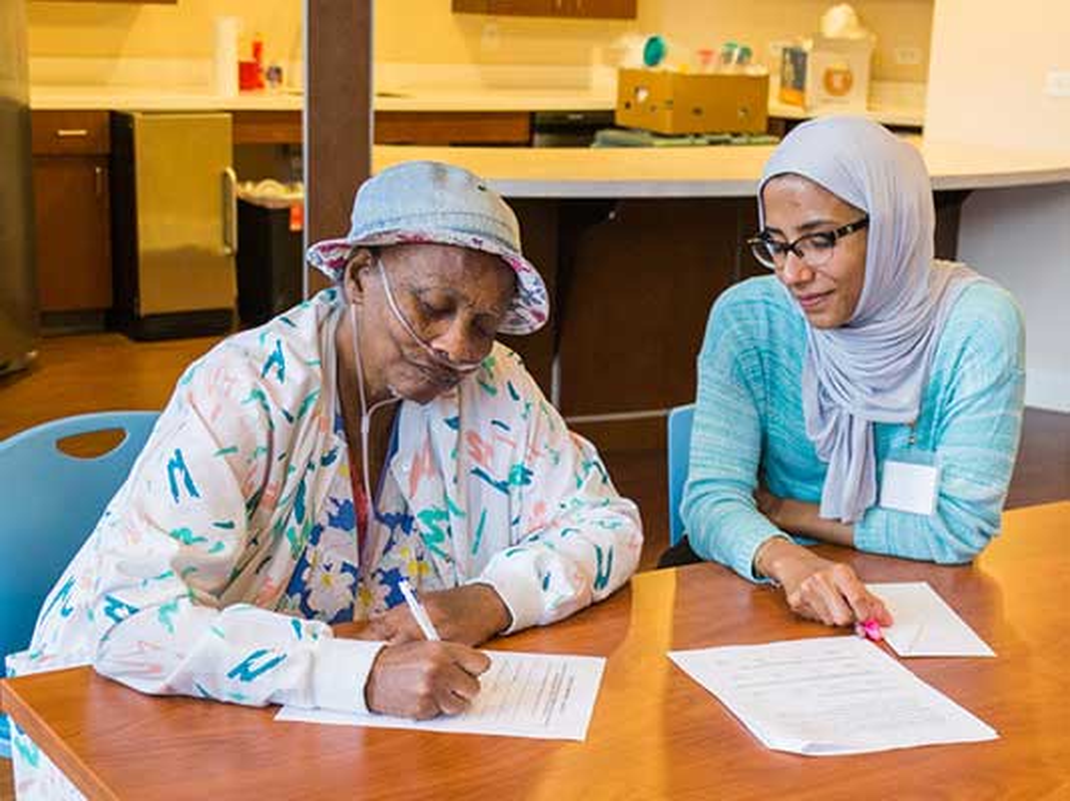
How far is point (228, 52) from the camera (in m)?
6.89
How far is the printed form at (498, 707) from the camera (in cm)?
158.8
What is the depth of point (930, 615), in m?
1.88
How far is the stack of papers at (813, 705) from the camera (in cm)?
164.6
